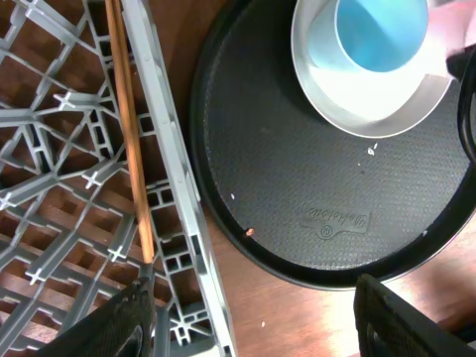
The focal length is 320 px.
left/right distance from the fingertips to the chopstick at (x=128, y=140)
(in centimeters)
Left: 10.7 centimeters
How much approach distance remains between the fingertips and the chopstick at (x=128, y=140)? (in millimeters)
Roughly 186 millimeters
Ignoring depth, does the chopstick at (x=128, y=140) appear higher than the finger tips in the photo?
Yes
